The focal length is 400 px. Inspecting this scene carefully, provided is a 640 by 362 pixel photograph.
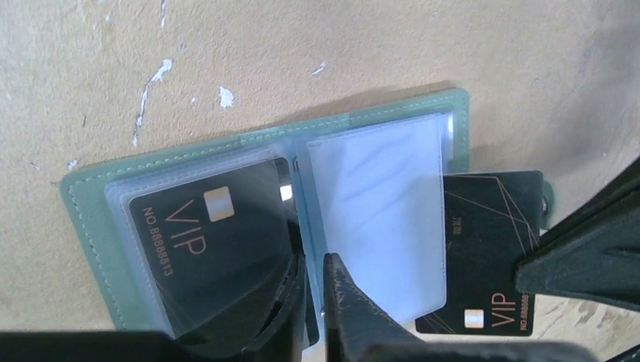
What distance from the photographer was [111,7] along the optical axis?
0.407 ft

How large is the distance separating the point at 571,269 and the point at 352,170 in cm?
9.6

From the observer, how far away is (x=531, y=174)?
155mm

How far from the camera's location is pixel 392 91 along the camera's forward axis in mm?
167

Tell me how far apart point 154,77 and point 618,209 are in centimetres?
16.9

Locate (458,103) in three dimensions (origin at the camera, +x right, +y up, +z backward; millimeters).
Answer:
(62, 35, -178)

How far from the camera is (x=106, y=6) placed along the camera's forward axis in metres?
0.123

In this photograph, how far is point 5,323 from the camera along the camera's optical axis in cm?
13.4

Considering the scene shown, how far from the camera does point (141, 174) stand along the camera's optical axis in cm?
13.4

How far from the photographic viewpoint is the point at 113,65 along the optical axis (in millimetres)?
128

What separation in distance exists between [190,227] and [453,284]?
0.119 meters

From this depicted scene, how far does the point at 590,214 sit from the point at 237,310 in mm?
139

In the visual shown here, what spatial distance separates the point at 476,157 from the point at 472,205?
0.121 ft

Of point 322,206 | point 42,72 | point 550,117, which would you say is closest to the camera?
point 42,72

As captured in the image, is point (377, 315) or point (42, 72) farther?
point (42, 72)

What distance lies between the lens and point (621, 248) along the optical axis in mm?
144

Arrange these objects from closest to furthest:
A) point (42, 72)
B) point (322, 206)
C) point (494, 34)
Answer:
point (42, 72), point (322, 206), point (494, 34)

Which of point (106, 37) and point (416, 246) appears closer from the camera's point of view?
point (106, 37)

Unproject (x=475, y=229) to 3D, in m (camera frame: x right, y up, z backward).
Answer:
(0.067, -0.021, -0.169)

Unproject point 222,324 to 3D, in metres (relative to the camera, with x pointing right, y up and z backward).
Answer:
(-0.019, -0.029, -0.080)

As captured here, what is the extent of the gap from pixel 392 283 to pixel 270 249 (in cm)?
6.0

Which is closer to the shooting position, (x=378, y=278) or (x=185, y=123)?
(x=185, y=123)

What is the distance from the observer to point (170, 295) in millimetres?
136
